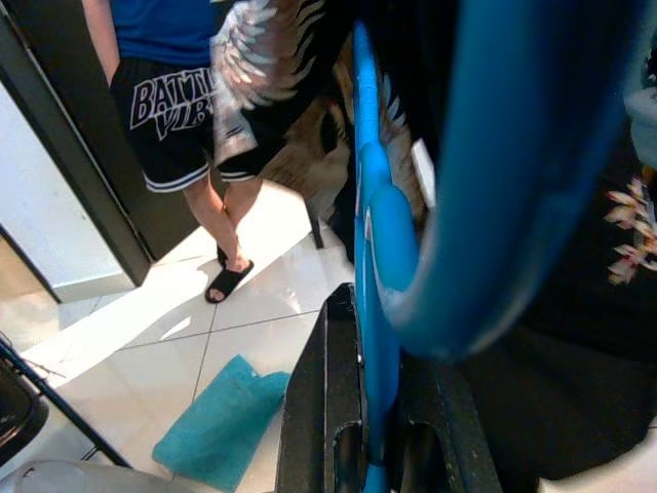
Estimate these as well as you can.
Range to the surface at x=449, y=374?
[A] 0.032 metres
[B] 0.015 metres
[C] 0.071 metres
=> C
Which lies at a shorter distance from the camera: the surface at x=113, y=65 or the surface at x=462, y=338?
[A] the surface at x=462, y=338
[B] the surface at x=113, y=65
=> A
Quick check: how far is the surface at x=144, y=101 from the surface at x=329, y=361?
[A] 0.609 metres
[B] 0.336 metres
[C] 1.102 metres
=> C
